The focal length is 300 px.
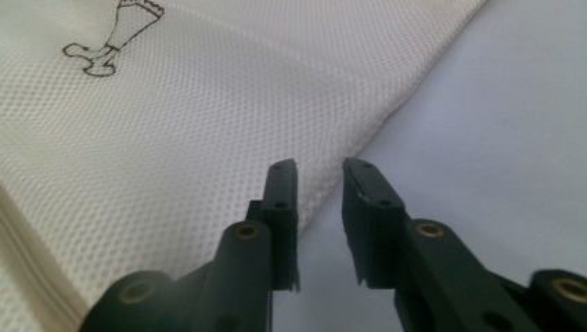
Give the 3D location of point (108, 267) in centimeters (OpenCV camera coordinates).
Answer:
(-6.1, 3.4, 9.8)

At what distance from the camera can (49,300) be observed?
9.4cm

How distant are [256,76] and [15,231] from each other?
13.7 cm

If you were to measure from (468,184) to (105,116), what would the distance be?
7.82 inches

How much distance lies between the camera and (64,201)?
0.423 feet

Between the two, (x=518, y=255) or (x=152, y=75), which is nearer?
(x=518, y=255)

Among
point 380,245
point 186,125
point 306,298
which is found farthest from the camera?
point 186,125

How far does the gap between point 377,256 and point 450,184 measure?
8.6 centimetres

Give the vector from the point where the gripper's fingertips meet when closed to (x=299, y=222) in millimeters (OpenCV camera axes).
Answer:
(-6, 17, 15)

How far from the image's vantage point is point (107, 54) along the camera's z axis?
0.712ft

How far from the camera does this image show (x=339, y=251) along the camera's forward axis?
0.420ft

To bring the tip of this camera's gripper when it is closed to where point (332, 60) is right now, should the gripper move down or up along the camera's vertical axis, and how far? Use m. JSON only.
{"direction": "up", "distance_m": 0.074}

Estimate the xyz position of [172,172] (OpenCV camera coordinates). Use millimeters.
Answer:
(-56, 3, 141)

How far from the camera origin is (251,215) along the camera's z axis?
82 mm

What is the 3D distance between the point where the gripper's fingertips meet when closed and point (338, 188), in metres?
0.02

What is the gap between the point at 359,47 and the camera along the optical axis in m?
0.20

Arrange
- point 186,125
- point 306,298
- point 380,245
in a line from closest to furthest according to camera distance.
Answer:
point 380,245
point 306,298
point 186,125

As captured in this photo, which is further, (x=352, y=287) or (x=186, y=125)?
(x=186, y=125)

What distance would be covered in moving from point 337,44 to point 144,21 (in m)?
0.15

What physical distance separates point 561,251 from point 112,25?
31.2cm

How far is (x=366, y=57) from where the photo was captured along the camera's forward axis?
0.628ft

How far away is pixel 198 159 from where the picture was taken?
14.7 cm

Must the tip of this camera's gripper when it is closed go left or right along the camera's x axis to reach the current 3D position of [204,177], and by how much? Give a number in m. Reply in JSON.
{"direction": "left", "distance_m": 0.049}

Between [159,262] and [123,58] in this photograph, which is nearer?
[159,262]

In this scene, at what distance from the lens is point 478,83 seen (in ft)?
0.58

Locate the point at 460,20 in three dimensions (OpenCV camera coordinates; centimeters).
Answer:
(11.5, -10.0, 20.5)

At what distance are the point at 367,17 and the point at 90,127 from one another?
198 millimetres
